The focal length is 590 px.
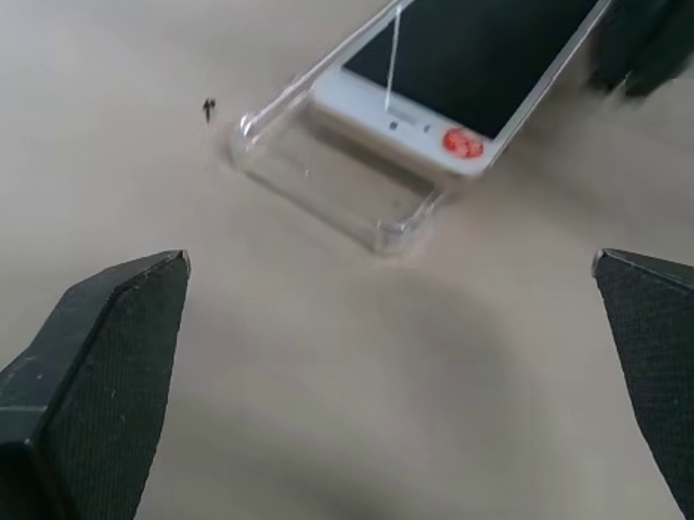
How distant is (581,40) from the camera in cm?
18.9

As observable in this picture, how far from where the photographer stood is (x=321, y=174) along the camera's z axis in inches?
6.49

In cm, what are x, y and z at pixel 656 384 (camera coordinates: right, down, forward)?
(4.3, 1.7, 8.2)

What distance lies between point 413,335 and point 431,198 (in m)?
0.043

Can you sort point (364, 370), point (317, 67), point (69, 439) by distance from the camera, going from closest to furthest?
point (69, 439) → point (364, 370) → point (317, 67)

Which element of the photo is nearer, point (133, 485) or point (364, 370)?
point (133, 485)

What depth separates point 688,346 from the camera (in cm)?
7.4

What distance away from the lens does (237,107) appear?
17.5 centimetres

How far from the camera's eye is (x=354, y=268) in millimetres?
146

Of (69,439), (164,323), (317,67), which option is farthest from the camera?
(317,67)

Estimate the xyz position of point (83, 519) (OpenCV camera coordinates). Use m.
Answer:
(-0.028, 0.027, 0.061)

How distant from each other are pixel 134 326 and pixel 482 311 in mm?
86

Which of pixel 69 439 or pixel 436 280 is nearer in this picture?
pixel 69 439

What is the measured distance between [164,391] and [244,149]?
9.5 centimetres

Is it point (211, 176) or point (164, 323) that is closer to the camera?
point (164, 323)

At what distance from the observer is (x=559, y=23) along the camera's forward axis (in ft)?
0.634

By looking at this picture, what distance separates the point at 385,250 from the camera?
15.0cm

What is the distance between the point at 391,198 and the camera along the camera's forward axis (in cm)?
16.1

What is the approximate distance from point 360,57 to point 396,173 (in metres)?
0.040

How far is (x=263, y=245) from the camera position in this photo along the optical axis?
0.149 meters

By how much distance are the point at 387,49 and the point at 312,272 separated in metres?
0.079

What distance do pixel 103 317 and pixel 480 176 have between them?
122 millimetres

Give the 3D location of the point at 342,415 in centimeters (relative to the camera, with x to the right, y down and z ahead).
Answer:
(-0.1, 3.1, 11.9)
